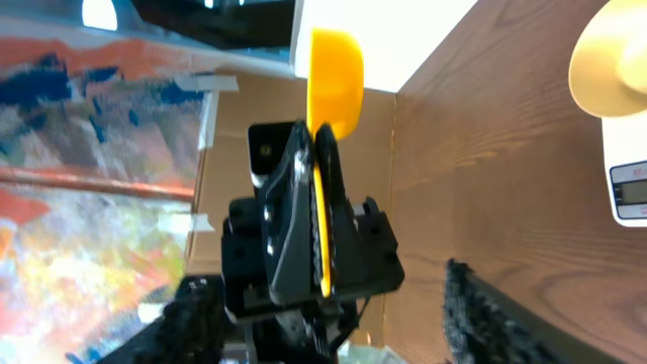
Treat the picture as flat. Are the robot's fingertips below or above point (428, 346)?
The robot's fingertips appear above point (428, 346) in the picture.

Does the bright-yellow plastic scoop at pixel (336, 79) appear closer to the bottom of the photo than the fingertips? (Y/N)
N.

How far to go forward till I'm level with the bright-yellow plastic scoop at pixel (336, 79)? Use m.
Approximately 0.096 m.

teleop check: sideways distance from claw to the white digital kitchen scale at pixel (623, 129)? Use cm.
Maybe 30.8 cm to the right.

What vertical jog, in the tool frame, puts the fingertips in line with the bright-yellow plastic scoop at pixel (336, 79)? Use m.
Shift 0.049 m up.

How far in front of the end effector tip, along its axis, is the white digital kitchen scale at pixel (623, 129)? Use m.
0.255 m forward.

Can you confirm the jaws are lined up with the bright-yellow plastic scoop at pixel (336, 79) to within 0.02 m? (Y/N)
N

